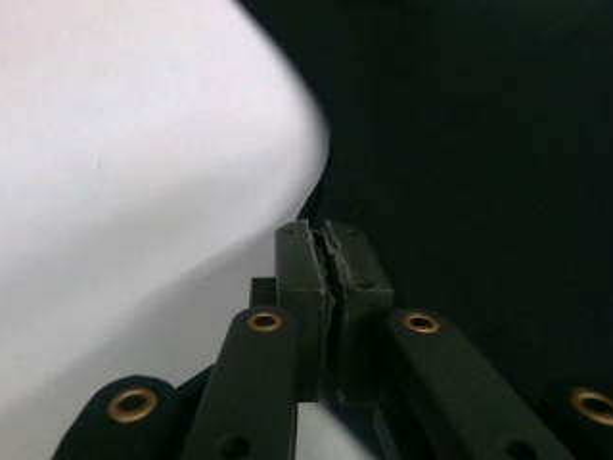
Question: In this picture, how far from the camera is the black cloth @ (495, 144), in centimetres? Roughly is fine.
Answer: That's 18 centimetres.

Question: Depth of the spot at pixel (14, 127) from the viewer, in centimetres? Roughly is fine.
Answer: Close to 14 centimetres.

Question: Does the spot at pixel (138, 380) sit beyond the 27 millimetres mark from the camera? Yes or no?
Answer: Yes

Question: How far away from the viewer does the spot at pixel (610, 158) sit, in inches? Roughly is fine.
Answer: Its depth is about 7 inches.

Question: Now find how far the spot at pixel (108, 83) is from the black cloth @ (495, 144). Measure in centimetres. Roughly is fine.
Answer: Just about 16 centimetres.

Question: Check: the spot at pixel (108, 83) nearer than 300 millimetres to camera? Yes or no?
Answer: Yes

